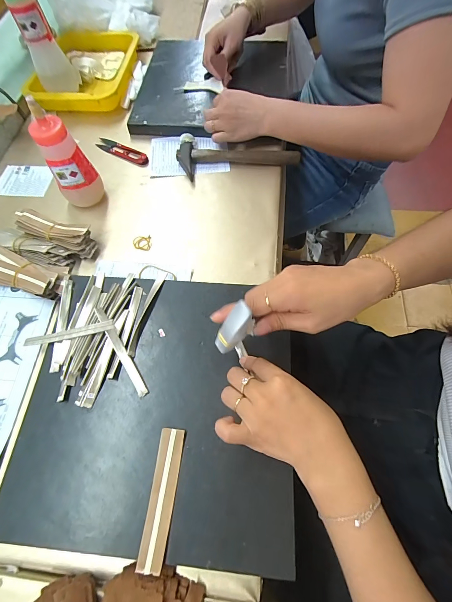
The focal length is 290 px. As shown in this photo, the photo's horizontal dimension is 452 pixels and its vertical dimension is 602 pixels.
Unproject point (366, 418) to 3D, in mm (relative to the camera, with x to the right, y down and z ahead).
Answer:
(175, 146, 364)

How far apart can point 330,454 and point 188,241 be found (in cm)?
34.3

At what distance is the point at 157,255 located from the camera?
445 millimetres

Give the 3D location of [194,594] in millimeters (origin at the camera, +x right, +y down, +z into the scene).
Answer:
(-30, 274, 273)

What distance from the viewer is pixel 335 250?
42.01 inches

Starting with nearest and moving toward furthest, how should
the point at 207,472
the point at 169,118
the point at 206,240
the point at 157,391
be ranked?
the point at 207,472
the point at 157,391
the point at 206,240
the point at 169,118

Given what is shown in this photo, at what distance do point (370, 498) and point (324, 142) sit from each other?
0.454 m

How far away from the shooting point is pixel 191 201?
0.502 metres

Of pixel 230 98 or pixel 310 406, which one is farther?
pixel 230 98

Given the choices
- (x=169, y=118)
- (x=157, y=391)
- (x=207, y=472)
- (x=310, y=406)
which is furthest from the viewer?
(x=169, y=118)

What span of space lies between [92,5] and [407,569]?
3.455 ft

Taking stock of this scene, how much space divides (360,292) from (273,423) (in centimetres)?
14.7

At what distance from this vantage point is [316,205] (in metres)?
0.644

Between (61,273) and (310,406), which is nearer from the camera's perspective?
(310,406)

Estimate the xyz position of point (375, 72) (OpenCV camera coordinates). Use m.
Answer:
(0.245, -0.376, 0.481)

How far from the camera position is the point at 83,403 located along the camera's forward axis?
13.06 inches

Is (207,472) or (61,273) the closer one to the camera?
(207,472)

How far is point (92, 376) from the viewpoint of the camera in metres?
0.344

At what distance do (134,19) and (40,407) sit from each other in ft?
2.701

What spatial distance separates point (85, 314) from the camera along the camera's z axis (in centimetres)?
37.2

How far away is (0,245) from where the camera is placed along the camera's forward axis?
1.397 ft

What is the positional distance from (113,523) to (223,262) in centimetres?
33.5

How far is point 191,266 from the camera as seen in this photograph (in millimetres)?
439
